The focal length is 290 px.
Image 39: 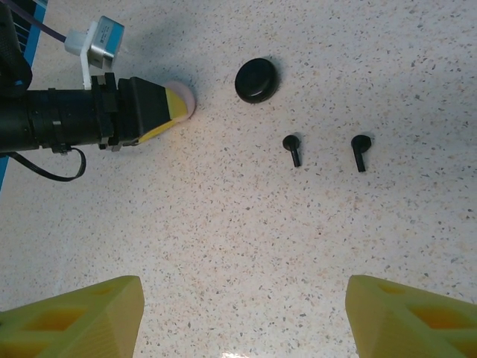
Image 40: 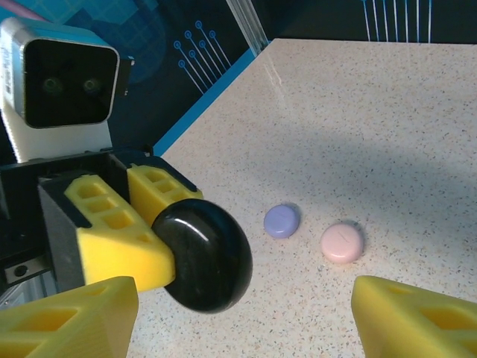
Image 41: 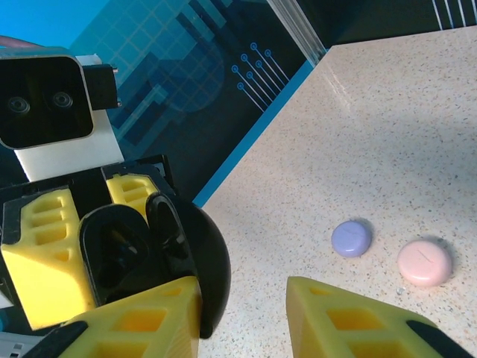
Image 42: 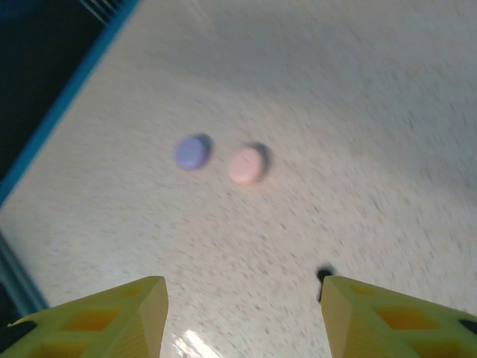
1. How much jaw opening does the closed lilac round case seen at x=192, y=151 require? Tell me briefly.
Something like 0.047 m.
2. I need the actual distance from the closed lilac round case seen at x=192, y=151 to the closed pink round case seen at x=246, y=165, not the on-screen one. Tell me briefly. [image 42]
Around 0.086 m, point to point.
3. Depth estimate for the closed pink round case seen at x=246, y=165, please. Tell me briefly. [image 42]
Roughly 0.350 m.
